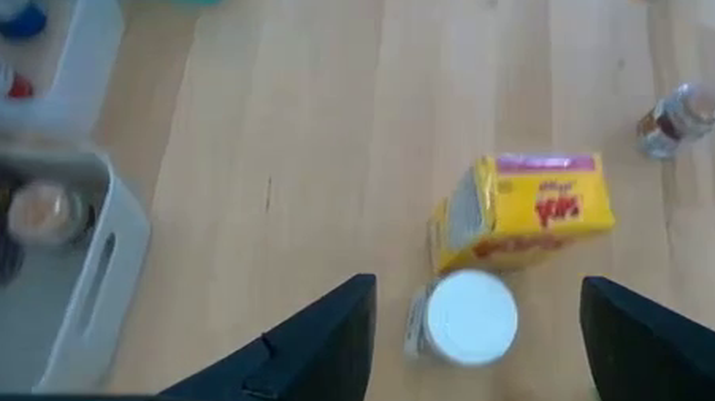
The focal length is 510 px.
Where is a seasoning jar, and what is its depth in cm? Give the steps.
Pixel: (684, 116)
Edges: (642, 147), (712, 95)
Apparent span = √((712 - 642)² + (147 - 95)²) = 87 px
Physical span ≈ 6.3 cm
Distance = focal length · physical span / apparent span = 510 · 6.3 / 87 = 36.9 cm
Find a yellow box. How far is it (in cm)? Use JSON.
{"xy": [525, 203], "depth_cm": 24.9}
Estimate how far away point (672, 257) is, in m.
0.396
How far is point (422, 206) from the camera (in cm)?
37.3
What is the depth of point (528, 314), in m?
0.363
